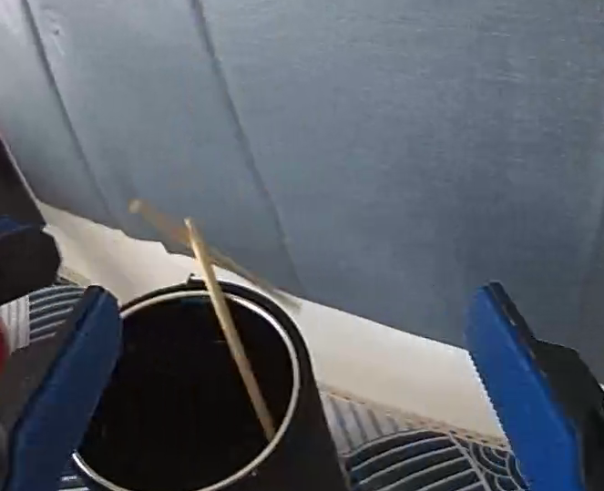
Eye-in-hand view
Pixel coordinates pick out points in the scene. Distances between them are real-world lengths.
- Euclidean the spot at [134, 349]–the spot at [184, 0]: 177 mm
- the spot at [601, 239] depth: 239 mm
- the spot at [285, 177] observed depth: 330 mm
